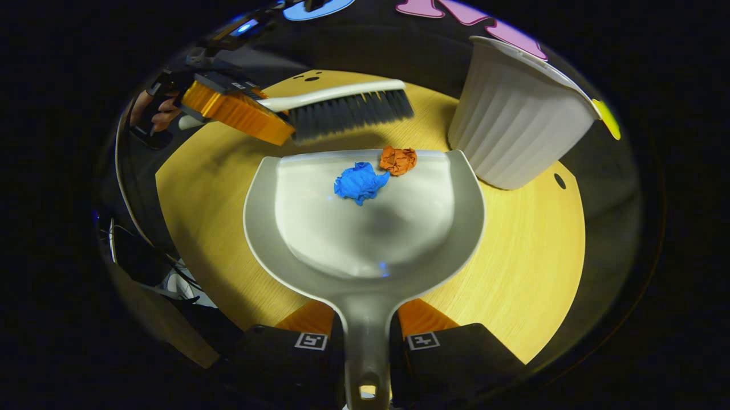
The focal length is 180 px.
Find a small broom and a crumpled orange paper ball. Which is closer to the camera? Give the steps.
Small broom: at (342, 105), depth ≈ 15.1 cm
Crumpled orange paper ball: at (398, 160), depth ≈ 17.5 cm
Depths: 15.1 < 17.5
Closer to the camera: small broom
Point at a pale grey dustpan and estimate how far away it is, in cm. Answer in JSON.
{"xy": [365, 228], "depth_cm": 17.1}
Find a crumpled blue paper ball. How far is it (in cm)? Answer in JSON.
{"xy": [359, 182], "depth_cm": 17.4}
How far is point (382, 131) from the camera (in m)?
0.319
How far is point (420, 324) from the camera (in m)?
0.083
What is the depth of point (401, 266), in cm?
15.3
